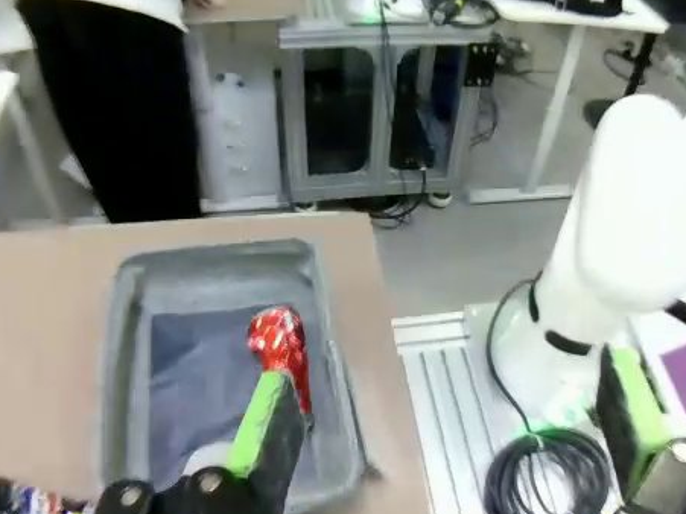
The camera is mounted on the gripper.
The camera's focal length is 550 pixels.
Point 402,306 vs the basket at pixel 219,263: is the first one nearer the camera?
No.

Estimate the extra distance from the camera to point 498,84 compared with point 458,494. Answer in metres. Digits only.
1.89

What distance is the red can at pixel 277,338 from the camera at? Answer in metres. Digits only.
0.54

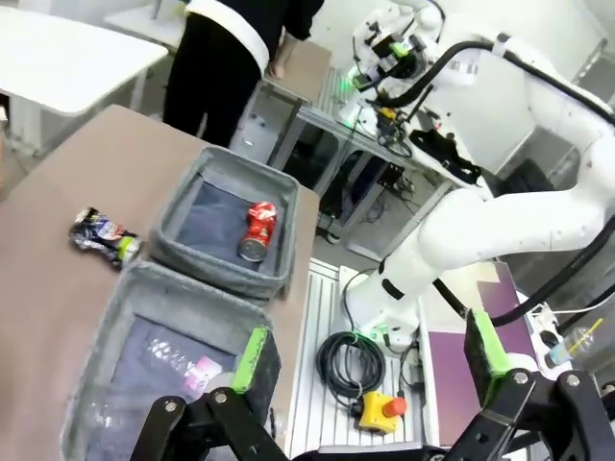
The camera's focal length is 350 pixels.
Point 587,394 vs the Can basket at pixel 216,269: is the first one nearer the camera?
Yes.

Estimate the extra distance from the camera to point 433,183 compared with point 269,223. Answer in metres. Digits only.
2.89

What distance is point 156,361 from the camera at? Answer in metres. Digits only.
0.43

